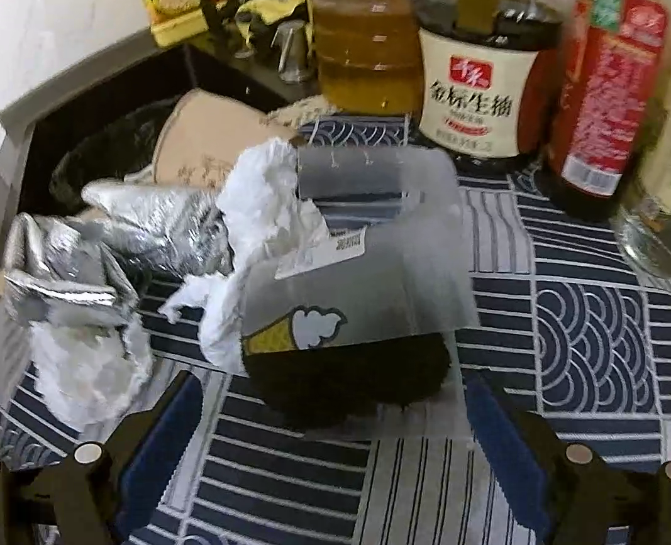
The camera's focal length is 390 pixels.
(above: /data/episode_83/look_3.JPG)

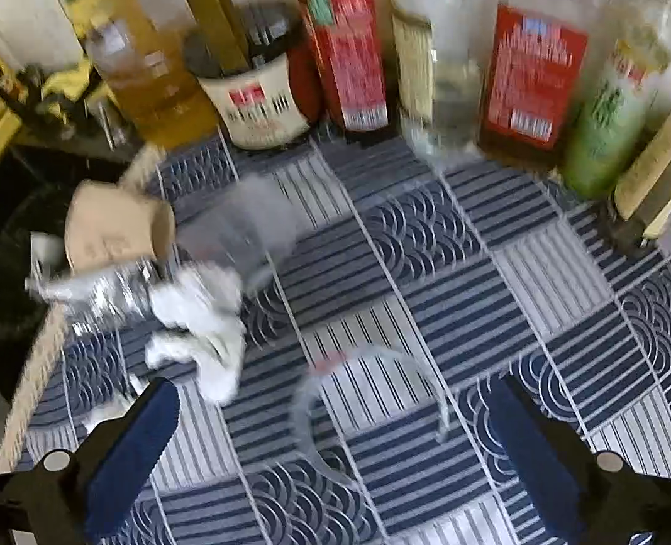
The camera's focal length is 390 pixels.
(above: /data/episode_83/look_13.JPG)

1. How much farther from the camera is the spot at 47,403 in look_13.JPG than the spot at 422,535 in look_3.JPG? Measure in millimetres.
144
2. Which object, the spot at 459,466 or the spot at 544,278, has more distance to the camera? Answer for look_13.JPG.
spot at 544,278
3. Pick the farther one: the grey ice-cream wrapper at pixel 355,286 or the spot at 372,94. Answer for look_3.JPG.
spot at 372,94
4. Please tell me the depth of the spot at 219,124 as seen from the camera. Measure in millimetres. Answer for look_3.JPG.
220
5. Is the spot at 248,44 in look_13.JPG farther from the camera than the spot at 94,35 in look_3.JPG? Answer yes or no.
No.
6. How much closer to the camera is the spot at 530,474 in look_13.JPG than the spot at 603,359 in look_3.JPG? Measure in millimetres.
81
